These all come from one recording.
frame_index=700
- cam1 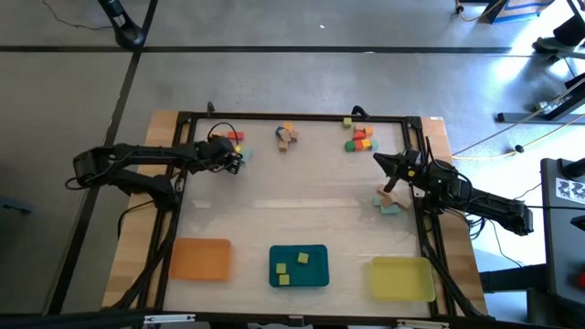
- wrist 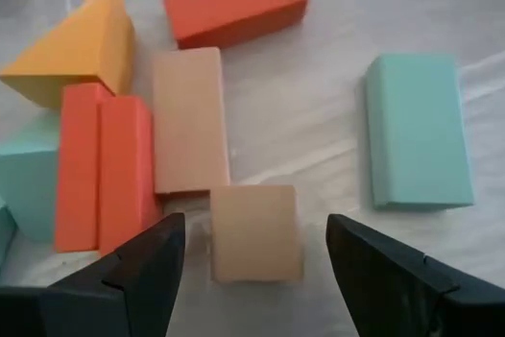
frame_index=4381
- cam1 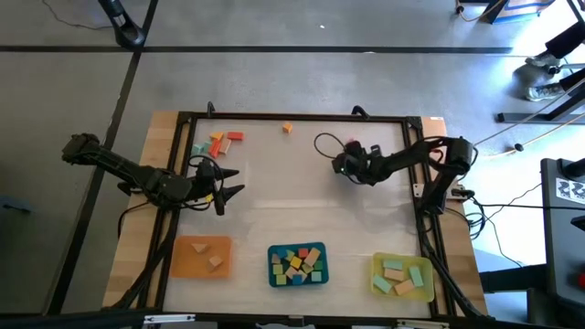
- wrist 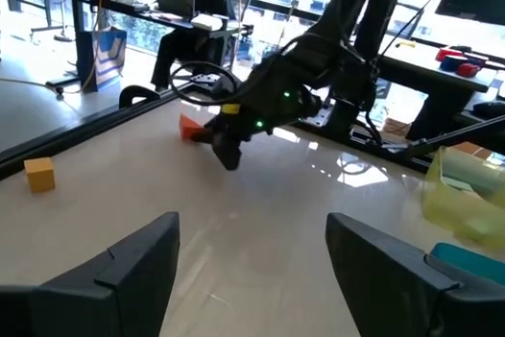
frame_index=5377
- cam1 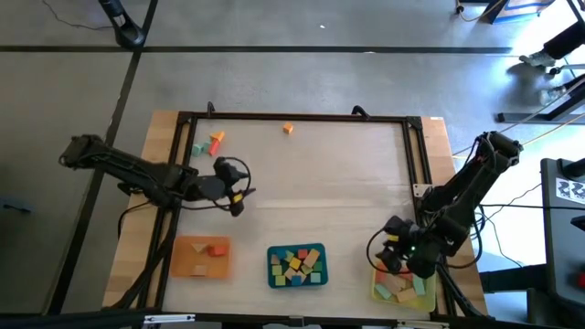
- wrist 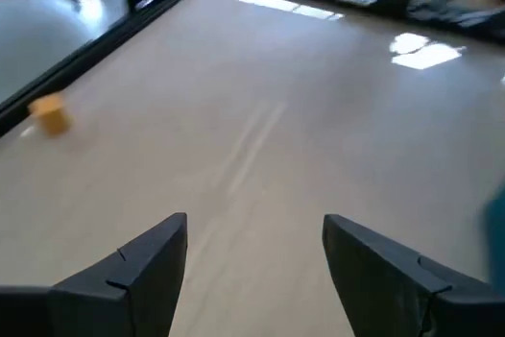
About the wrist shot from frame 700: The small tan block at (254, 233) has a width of 31 millimetres.
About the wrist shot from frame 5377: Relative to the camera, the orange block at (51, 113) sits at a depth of 354 millimetres.
